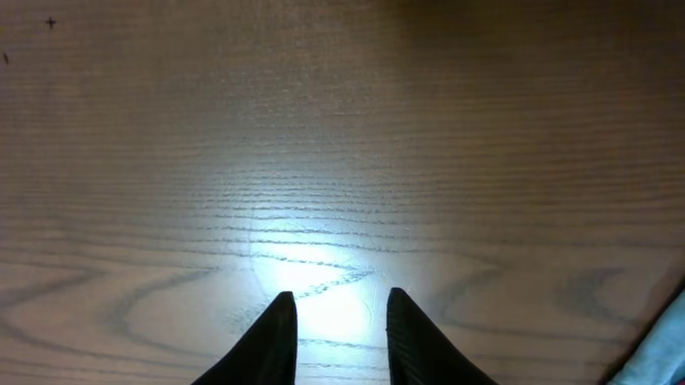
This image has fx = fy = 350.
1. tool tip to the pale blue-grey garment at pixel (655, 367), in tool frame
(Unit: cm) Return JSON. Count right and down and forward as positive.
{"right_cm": 20.9, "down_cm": 13.1, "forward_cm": 9.0}
